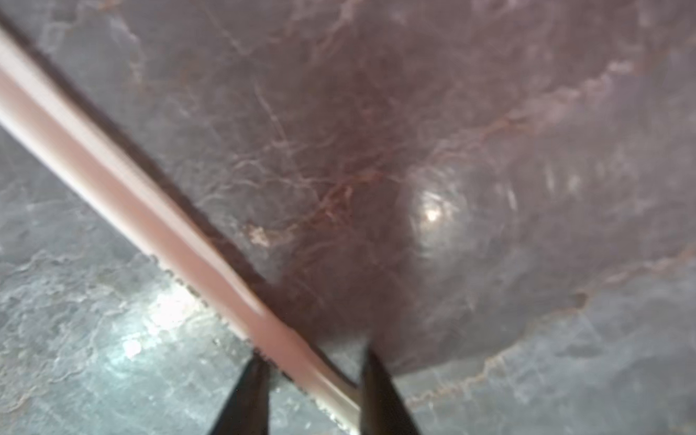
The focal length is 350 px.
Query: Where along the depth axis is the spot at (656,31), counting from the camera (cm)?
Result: ~6.7 centimeters.
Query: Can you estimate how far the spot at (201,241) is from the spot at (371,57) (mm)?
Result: ~53 millimeters.
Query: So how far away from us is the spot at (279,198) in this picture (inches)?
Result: ~3.0 inches.
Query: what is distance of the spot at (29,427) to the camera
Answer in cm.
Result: ~10.1 centimeters.
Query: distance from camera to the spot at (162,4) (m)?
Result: ~0.058 meters.
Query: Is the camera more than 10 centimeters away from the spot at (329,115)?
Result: Nope.
